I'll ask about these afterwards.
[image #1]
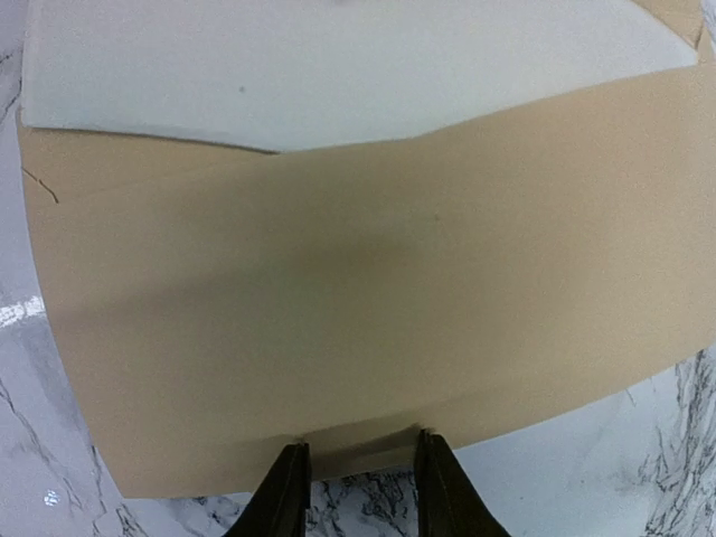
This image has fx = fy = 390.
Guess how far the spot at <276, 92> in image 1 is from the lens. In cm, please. 8.7
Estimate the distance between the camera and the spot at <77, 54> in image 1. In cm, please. 8.5
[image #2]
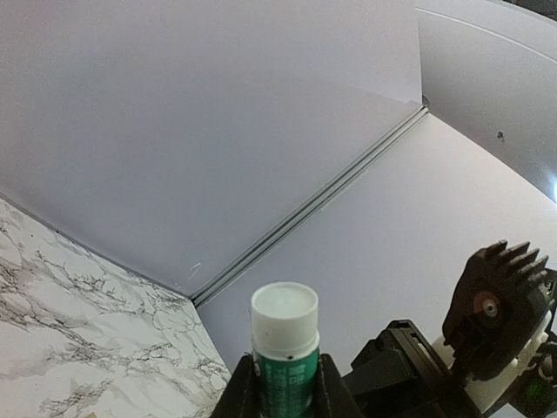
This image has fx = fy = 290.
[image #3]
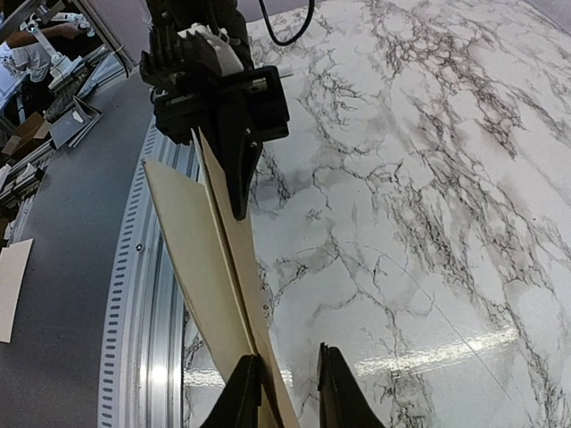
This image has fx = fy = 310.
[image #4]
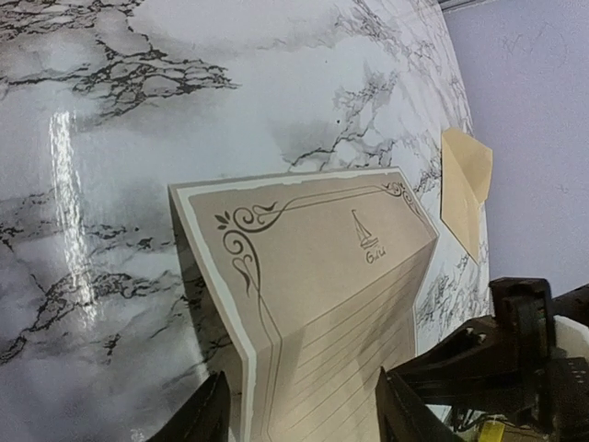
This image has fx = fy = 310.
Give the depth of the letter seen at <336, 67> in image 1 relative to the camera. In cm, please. 8.7
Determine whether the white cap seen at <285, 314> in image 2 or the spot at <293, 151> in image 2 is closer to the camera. white cap seen at <285, 314> in image 2
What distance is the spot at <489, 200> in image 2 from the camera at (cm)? 66.0
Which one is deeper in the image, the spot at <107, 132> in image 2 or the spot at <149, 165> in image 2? spot at <149, 165> in image 2
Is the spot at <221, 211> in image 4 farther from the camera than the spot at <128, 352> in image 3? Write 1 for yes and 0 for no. 0
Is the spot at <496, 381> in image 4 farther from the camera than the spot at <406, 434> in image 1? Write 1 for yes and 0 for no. 1
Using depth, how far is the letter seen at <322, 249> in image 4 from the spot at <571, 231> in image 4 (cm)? 62.9
